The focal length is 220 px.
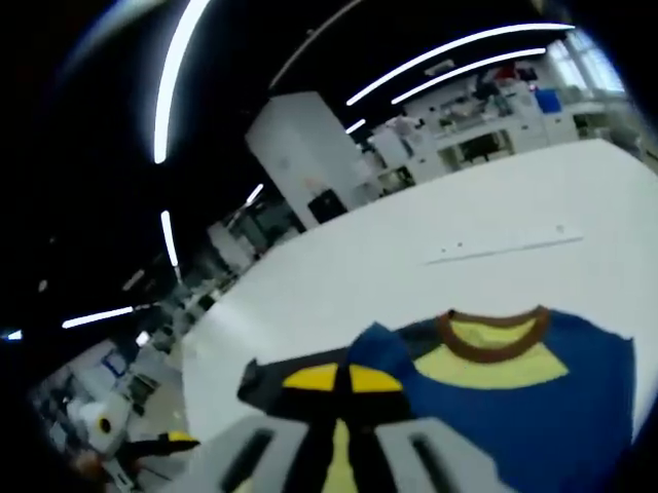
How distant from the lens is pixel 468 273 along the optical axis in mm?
292

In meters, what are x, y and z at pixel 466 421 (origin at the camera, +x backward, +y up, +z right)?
(-0.127, -0.138, 0.112)

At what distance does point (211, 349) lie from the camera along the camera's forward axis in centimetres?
66.2

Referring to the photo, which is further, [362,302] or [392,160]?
[392,160]

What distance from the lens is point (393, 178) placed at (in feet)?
9.428

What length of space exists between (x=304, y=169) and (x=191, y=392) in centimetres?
269.2

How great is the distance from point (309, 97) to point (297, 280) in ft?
10.259

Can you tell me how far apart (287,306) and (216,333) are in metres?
0.460

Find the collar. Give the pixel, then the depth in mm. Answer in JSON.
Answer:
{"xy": [491, 341], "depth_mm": 178}

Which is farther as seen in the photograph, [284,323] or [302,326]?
[284,323]

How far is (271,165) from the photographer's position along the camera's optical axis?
111.36 inches

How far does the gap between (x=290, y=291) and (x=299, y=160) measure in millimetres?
2375

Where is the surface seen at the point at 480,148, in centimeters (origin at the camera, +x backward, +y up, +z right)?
(-214.2, 158.0, 192.7)

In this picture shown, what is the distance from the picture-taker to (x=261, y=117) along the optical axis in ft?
7.832

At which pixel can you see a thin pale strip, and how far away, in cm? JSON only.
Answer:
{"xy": [504, 249], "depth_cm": 27.4}

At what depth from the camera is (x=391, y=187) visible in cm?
294.7

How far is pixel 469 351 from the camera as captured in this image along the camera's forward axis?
18.8 cm

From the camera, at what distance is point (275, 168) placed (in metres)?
2.825

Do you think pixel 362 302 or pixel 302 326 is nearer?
pixel 362 302
